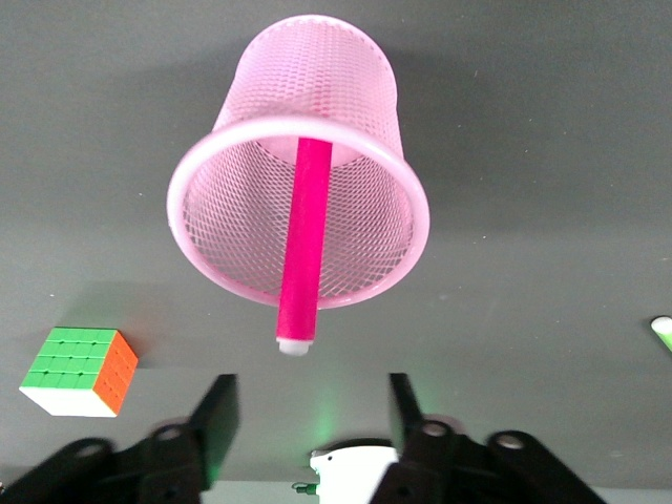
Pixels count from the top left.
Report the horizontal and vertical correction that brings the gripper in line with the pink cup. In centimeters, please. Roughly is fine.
right: 1, then up: 12
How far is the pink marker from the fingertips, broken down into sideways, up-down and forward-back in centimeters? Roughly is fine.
left: 0, then up: 7, then back: 1
